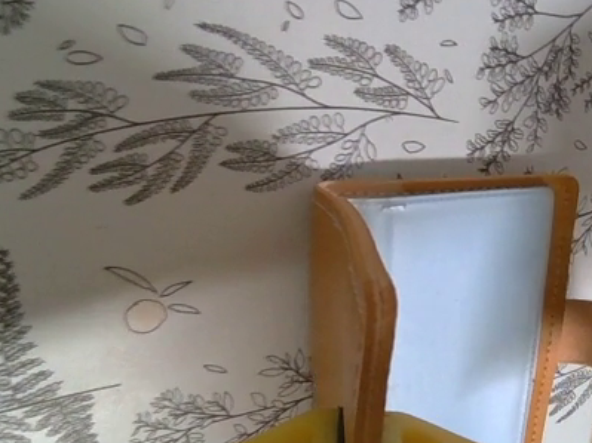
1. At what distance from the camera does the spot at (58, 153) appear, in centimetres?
Around 11.5 centimetres.
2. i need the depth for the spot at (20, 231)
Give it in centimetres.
Around 11.5 centimetres.
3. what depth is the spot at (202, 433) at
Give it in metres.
Around 0.139 metres.
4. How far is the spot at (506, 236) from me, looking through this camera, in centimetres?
Around 15.1 centimetres.
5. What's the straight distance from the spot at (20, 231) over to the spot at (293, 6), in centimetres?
Around 7.2 centimetres.
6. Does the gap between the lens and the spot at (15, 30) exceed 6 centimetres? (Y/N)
Y.
